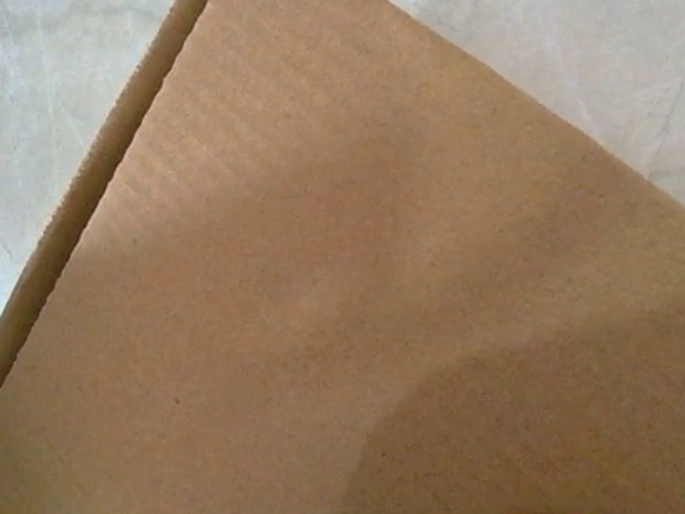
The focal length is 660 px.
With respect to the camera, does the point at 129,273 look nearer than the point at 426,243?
No

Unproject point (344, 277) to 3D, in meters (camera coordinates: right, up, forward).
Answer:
(0.000, -0.004, 0.111)

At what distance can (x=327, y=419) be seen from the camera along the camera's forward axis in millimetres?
111

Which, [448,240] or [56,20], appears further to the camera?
[56,20]

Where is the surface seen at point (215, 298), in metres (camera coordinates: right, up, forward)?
(-0.024, -0.008, 0.122)

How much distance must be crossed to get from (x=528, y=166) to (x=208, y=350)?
6.5 cm

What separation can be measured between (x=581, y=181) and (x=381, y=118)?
0.112ft

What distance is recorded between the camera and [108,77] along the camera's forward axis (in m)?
0.208

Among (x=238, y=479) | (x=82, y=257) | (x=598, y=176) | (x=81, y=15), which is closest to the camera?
(x=598, y=176)

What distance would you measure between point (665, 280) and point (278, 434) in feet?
0.222

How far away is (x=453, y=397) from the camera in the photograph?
102mm

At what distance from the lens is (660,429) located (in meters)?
0.082

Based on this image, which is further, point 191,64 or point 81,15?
point 81,15

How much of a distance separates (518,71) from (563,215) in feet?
0.204

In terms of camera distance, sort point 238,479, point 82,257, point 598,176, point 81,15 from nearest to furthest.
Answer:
point 598,176
point 238,479
point 82,257
point 81,15

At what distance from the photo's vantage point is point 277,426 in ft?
0.377

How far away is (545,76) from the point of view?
14.6 centimetres

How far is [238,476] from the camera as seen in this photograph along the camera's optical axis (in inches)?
4.64

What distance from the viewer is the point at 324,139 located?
115mm

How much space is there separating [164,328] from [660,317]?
88 millimetres

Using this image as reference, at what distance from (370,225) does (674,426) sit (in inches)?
2.13

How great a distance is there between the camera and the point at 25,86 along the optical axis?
0.227 metres

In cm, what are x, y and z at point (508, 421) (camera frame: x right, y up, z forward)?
(2.5, -2.5, 9.8)
